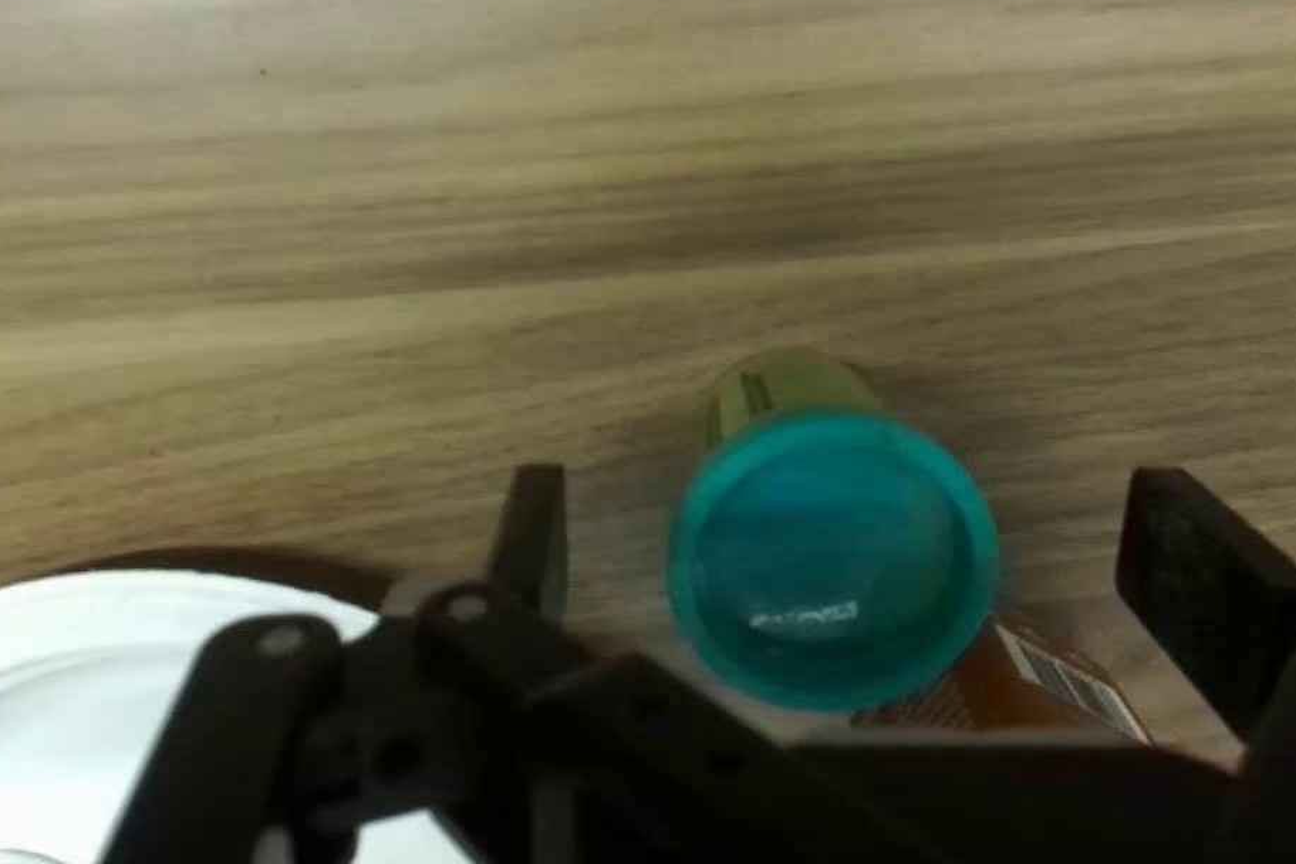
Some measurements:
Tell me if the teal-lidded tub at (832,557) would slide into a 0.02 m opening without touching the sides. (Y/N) N
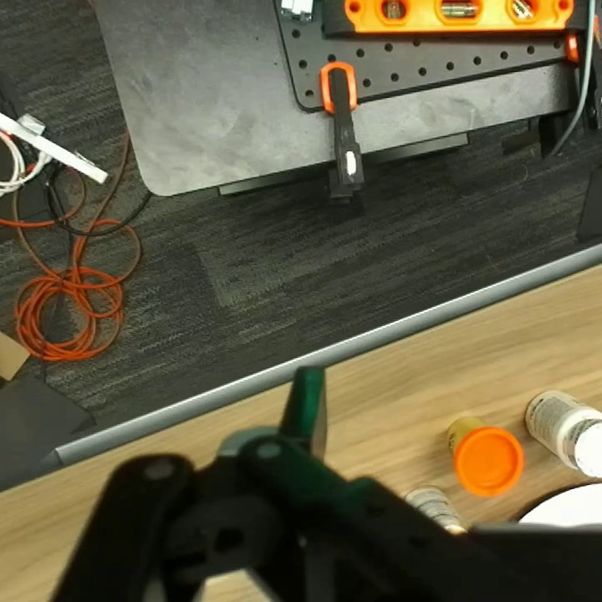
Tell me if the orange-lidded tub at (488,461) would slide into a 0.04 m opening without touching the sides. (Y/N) N
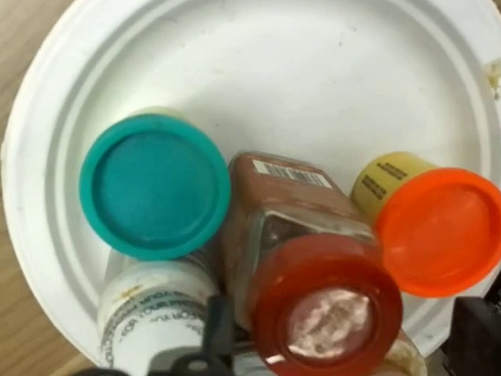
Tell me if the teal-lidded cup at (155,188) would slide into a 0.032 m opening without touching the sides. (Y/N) N
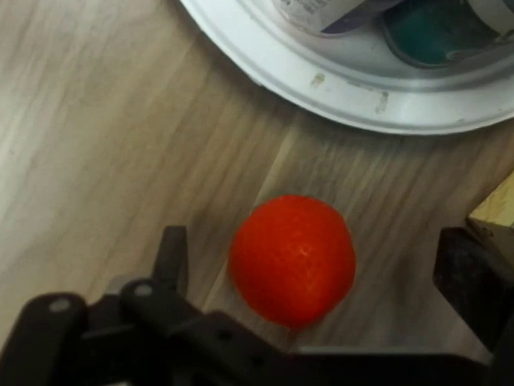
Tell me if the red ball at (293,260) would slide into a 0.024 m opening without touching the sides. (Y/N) N
